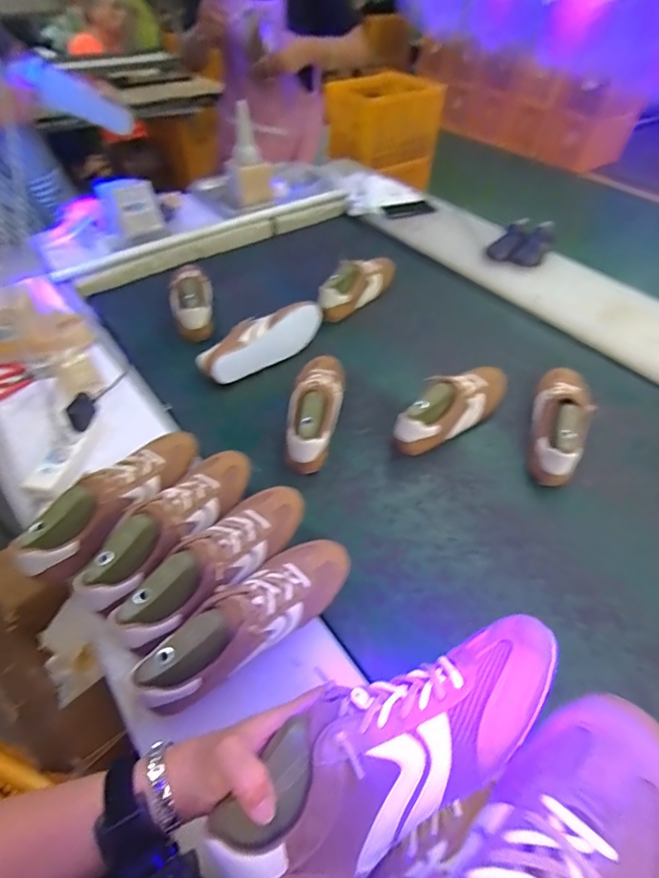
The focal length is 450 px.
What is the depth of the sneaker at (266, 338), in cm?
96.9
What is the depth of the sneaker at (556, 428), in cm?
82.7
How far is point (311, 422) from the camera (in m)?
0.80
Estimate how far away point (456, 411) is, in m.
0.80
